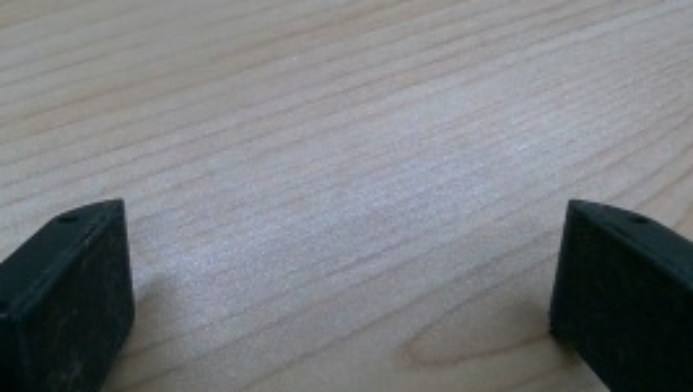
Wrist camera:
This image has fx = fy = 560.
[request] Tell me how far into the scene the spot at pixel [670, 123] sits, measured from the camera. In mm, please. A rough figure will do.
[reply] 135
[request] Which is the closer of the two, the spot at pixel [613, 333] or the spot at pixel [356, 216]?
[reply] spot at pixel [613, 333]
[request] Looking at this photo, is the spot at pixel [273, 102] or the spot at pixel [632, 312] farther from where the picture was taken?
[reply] spot at pixel [273, 102]
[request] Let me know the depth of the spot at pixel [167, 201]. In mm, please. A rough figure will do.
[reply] 113
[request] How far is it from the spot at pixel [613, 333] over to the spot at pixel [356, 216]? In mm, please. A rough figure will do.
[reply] 51
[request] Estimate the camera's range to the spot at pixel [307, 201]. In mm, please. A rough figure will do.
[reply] 117
